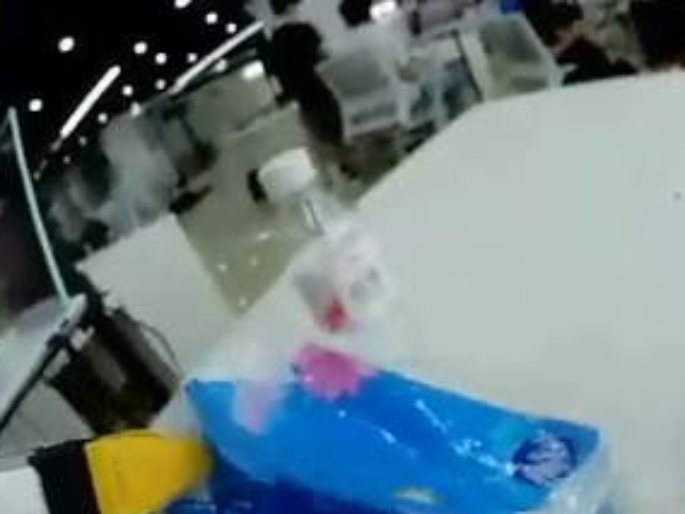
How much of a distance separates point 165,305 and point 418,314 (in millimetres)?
1693

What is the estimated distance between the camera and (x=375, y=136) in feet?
9.804

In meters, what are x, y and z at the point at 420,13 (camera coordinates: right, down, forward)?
(0.404, -1.670, 3.215)

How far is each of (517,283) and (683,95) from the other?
0.525m

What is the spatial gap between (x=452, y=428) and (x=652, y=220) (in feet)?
1.129

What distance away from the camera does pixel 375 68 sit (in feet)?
9.048

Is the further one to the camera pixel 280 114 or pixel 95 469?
pixel 280 114

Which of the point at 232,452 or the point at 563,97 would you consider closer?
the point at 232,452

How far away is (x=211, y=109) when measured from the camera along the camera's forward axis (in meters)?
5.027

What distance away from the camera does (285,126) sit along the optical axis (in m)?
4.562

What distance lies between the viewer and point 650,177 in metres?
0.447

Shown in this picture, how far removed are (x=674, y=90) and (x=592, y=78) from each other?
64.93 inches

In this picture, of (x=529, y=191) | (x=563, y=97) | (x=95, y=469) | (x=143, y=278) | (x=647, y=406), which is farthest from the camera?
(x=143, y=278)

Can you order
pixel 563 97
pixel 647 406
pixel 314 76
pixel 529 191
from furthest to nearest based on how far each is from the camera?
1. pixel 314 76
2. pixel 563 97
3. pixel 529 191
4. pixel 647 406

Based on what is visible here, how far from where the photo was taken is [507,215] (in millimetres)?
509

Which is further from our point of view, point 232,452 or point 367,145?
point 367,145

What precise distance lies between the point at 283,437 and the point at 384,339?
0.190 metres

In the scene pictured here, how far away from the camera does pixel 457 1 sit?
3100 mm

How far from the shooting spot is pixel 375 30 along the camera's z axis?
273.2 centimetres

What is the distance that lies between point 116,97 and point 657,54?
187.92 inches

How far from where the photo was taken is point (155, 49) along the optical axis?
16.171 ft

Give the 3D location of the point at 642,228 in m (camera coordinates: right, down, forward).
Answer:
(0.245, -0.032, 0.375)

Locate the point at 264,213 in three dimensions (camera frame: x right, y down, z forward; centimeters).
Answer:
(-73.8, -41.0, 473.1)
